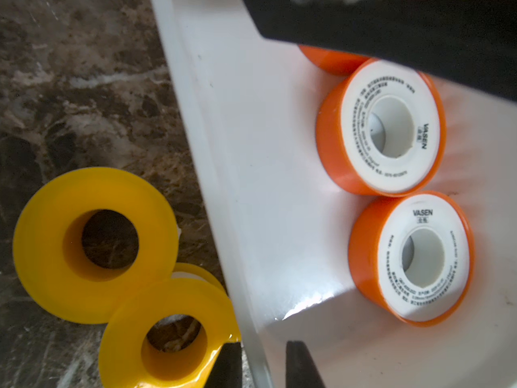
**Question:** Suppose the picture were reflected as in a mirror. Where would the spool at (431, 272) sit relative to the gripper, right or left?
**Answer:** left

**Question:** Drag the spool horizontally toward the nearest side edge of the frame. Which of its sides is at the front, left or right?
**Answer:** right

